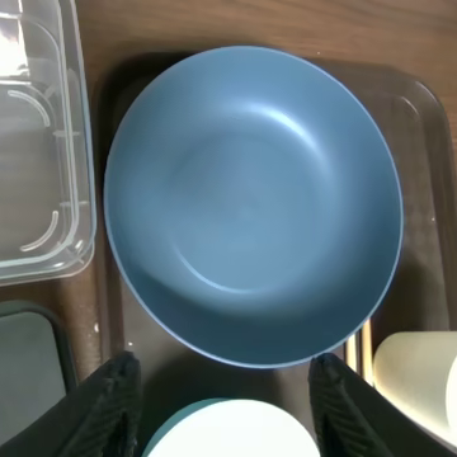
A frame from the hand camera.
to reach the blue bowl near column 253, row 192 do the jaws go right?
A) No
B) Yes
B)
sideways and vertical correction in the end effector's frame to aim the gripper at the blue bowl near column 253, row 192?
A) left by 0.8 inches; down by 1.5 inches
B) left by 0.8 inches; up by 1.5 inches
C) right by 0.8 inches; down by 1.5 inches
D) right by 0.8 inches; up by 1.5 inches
C)
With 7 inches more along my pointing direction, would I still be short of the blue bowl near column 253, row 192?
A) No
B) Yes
B)
